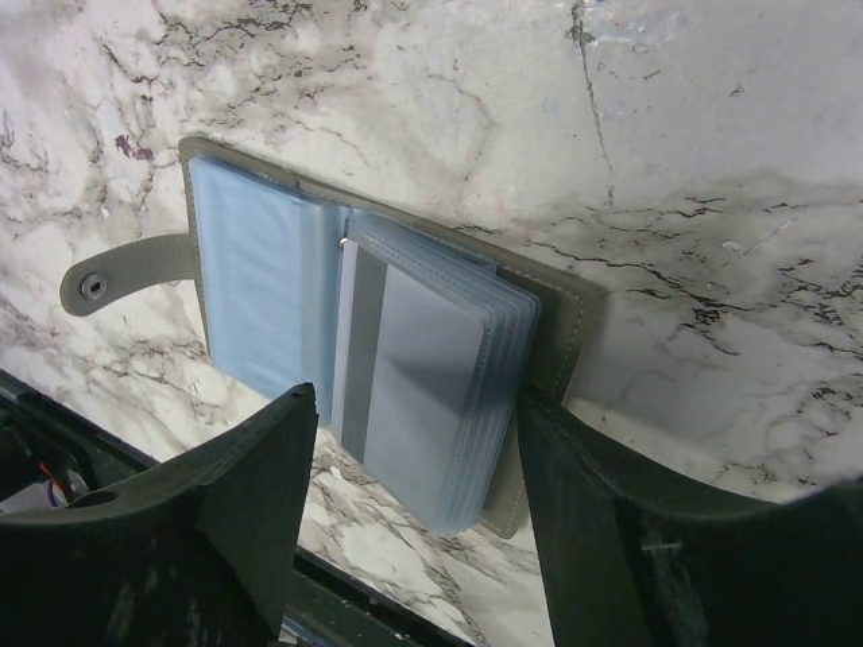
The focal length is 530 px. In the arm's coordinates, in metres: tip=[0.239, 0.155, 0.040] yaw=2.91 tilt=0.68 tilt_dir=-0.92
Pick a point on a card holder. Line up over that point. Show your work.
Card holder: pixel (264, 248)
Spot straight below the gripper: (426, 386)
Error right in the image: about -0.070 m
Error up in the image: about 0.029 m
Image right, in the arm's axes = (cos(yaw), sin(yaw)) = (cos(2.91), sin(2.91)) = (-0.973, 0.230)
Image up, in the arm's axes = (-sin(yaw), cos(yaw)) = (-0.230, -0.973)
Move = error right * image right + error up * image up = -0.070 * (-0.973, 0.230) + 0.029 * (-0.230, -0.973) = (0.061, -0.044) m
New position = tip + move = (0.239, 0.155) + (0.061, -0.044) = (0.300, 0.111) m
Length of the move = sqrt(0.061^2 + (-0.044)^2) = 0.075 m
Lined up before moving (within 0.02 m)? 0.075 >= 0.02, so no
